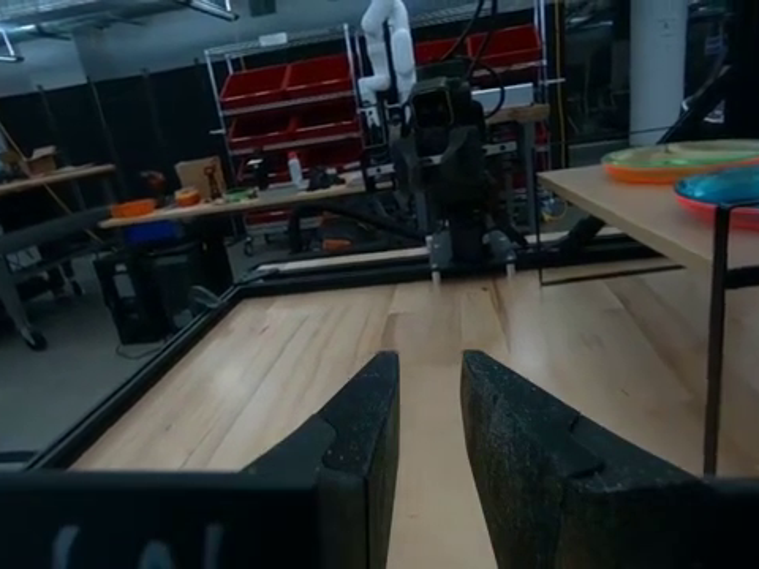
Right now, the thin black leg located at x=713, y=348 is 0.24m from the gripper tips.
